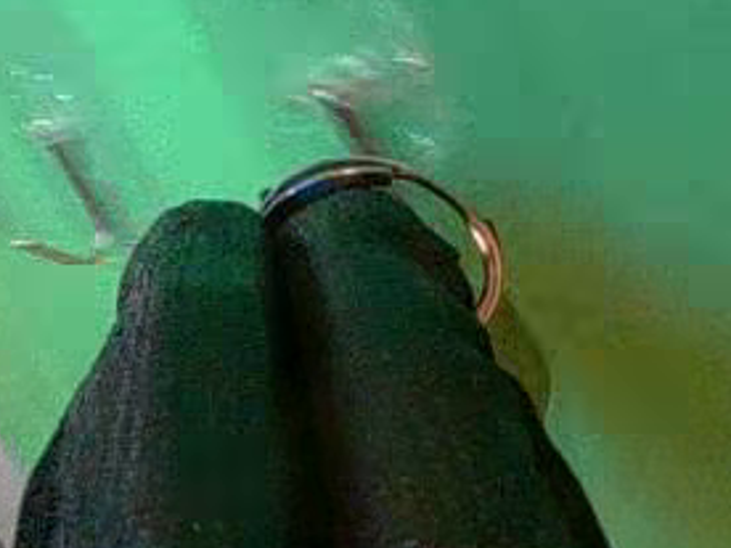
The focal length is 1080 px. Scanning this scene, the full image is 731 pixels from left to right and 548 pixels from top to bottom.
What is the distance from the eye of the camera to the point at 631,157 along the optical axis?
0.092 m

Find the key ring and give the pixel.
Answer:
(403,202)

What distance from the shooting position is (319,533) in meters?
0.067

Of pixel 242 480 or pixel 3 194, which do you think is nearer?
pixel 242 480

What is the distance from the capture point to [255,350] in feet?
0.238

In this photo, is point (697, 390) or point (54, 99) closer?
point (697, 390)

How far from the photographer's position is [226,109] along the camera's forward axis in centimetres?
13.4

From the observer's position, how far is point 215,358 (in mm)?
70

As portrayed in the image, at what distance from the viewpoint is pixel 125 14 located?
14.1 centimetres

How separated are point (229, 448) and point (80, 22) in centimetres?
10.7

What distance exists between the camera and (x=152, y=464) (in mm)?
63

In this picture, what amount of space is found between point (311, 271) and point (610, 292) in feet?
0.103

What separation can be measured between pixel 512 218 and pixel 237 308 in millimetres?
39

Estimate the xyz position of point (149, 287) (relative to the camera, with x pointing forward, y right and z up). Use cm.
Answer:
(8.0, -1.6, -0.1)

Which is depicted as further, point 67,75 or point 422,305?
point 67,75

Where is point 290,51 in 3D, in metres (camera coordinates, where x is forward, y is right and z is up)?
(0.116, -0.008, 0.024)

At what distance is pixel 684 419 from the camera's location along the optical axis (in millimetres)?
107
